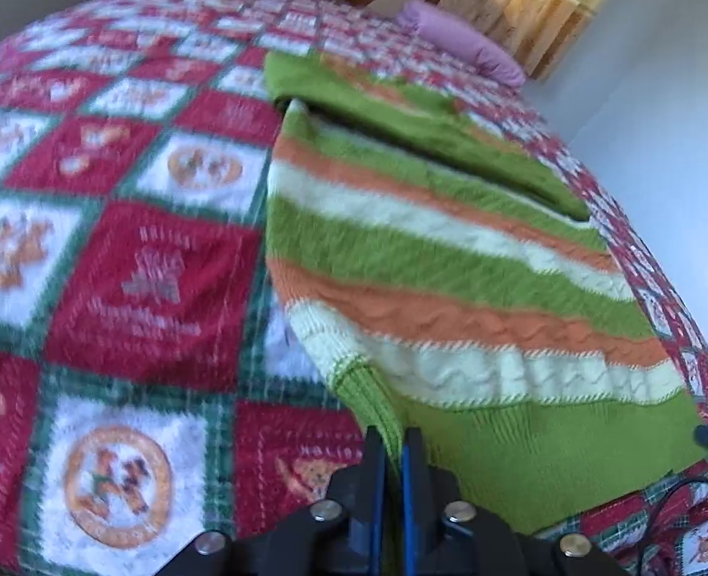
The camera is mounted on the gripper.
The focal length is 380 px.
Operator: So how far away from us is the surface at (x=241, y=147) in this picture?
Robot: Estimated at 253 millimeters.
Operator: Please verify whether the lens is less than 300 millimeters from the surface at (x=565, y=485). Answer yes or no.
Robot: yes
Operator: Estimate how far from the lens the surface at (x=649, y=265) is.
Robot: 614 millimeters or so.
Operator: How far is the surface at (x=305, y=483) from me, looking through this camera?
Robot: Approximately 138 millimeters.
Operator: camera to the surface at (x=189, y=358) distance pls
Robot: Around 146 millimeters.
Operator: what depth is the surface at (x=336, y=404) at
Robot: Its depth is about 165 millimeters.
